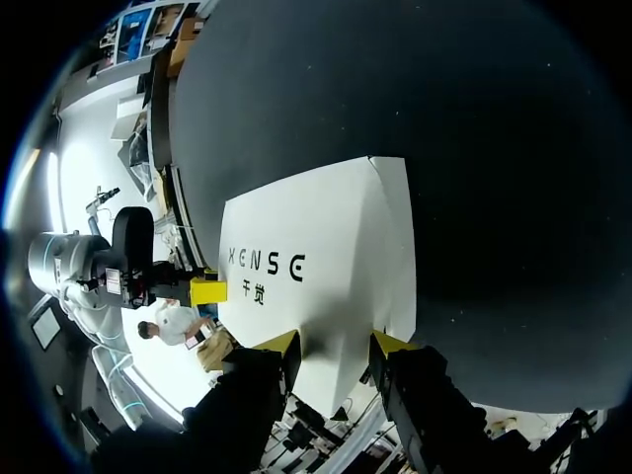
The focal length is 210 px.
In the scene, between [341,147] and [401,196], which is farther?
[341,147]

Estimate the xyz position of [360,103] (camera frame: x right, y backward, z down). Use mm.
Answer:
(21, -118, -105)

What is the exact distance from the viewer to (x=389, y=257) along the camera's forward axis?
114 mm

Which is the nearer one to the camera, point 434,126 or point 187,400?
point 434,126

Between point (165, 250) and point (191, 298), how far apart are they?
284.0 centimetres

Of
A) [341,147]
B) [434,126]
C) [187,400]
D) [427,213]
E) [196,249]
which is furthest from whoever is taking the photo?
[187,400]

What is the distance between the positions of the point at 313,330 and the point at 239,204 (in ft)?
0.47

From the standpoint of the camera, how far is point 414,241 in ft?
0.42

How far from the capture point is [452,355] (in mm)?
144

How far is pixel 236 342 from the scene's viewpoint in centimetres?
226.3

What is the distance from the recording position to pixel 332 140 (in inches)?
5.78

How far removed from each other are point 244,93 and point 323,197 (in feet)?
0.70

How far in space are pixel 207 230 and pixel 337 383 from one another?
49.5cm

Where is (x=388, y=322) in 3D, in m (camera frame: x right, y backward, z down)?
(0.037, -0.124, 0.045)

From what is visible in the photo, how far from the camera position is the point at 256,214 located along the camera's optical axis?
0.537 feet

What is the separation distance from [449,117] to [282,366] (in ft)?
0.51

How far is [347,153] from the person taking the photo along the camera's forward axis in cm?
14.4

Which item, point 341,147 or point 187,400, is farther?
point 187,400

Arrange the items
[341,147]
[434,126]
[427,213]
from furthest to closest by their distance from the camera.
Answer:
[341,147] > [427,213] > [434,126]

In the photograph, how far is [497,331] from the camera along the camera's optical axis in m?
0.11

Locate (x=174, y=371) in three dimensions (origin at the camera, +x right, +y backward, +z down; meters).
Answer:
(-2.407, -2.110, 1.838)

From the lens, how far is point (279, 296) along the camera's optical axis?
0.448ft

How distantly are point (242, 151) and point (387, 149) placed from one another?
20.0 cm
